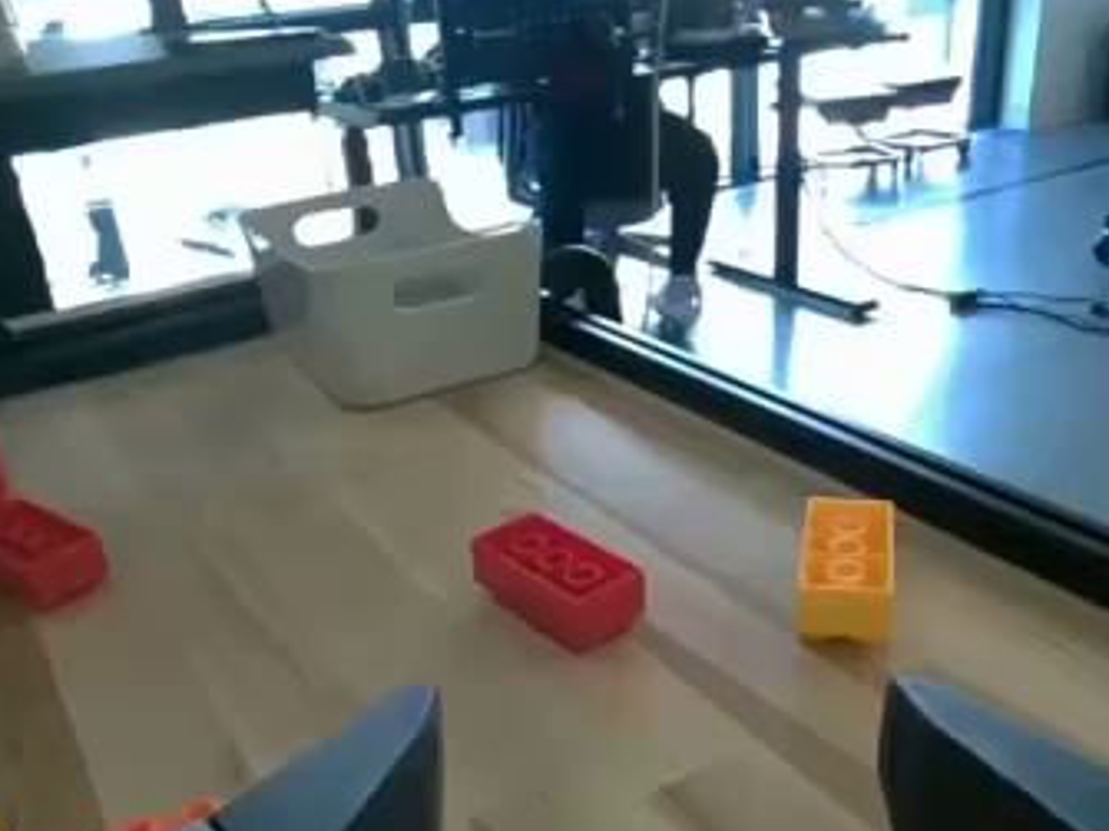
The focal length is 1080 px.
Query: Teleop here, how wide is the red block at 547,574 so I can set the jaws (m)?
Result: 0.04 metres
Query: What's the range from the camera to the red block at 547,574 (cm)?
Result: 38 centimetres
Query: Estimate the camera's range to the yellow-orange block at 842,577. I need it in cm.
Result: 37 centimetres
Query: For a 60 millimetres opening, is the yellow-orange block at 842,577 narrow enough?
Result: yep
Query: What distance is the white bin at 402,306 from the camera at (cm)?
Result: 57 centimetres
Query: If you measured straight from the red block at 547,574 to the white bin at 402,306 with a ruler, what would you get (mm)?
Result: 249 millimetres
